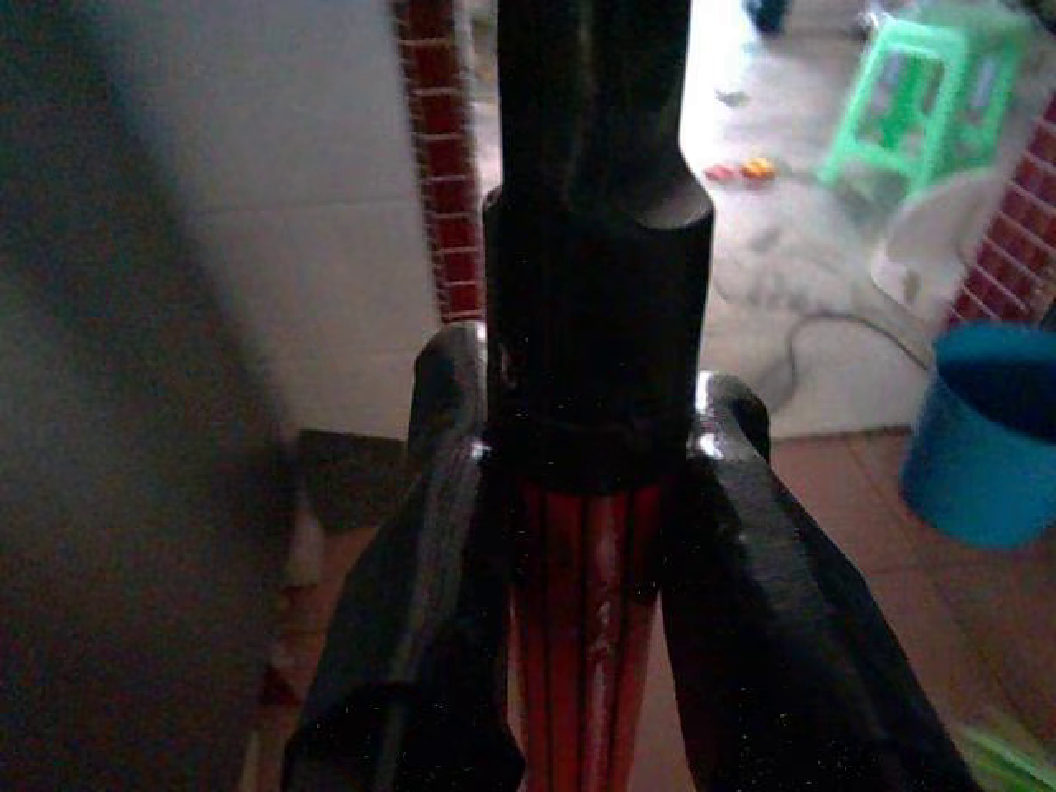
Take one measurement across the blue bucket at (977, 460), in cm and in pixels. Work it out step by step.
True span ~ 32.7 cm
Edge pixels: (977, 322), (977, 546)
Span in pixels = 546 - 322 = 224 px
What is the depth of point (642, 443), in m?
0.071
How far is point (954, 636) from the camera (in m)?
0.891
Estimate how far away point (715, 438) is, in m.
0.083
